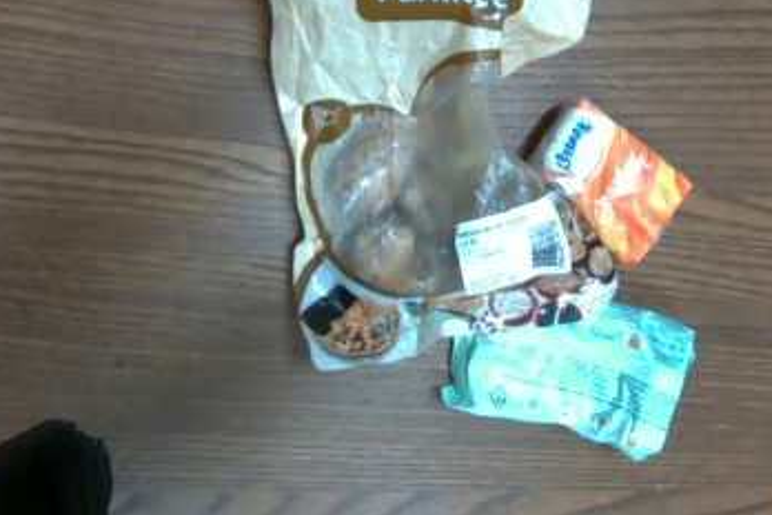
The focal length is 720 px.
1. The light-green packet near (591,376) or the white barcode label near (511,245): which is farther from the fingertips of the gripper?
light-green packet
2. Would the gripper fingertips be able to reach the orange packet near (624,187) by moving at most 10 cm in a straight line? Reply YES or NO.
NO
